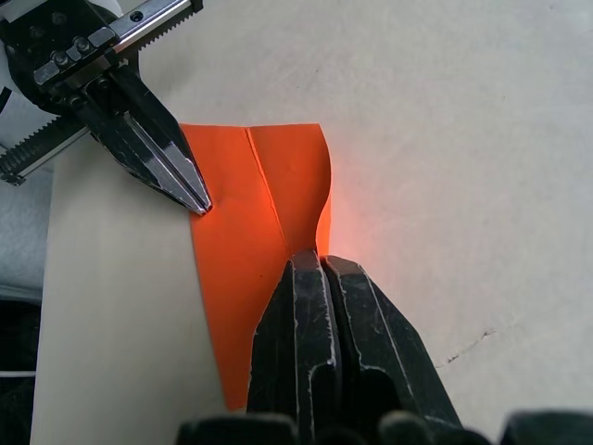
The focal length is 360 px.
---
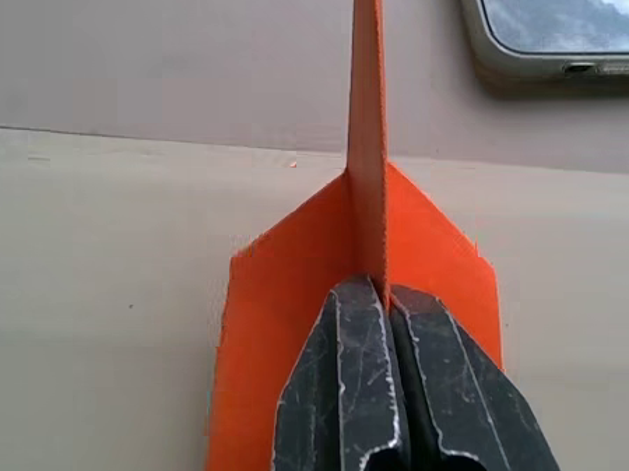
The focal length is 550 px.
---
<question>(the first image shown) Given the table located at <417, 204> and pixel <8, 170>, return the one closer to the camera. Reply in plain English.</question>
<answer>When the table located at <417, 204> and pixel <8, 170> are compared by distance to the camera, the closer is the table located at <417, 204>.</answer>
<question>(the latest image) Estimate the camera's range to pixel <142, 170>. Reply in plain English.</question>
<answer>The distance between the camera and pixel <142, 170> comes out to 14.7 cm.</answer>
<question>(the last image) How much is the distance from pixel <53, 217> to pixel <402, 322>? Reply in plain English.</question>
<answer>Straight-line distance, pixel <53, 217> to pixel <402, 322>: 10.4 cm.</answer>
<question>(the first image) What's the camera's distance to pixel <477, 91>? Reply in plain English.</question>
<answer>Looking through the camera, pixel <477, 91> is about 13.0 cm away.</answer>
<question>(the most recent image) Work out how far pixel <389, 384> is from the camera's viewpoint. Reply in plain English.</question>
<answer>Looking through the camera, pixel <389, 384> is about 6.3 cm away.</answer>
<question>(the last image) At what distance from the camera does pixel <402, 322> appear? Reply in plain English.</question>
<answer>The distance from the camera to pixel <402, 322> is 7.4 cm.</answer>
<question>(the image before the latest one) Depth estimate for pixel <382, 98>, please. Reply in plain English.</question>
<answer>Relative to the camera, pixel <382, 98> sits at a depth of 14.5 cm.</answer>
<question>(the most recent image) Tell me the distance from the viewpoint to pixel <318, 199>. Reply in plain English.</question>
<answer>From the lens, pixel <318, 199> is about 13.6 cm away.</answer>
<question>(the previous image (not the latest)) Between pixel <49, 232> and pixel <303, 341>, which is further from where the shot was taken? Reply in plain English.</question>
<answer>Between pixel <49, 232> and pixel <303, 341>, the one that lies farther from the camera is pixel <49, 232>.</answer>
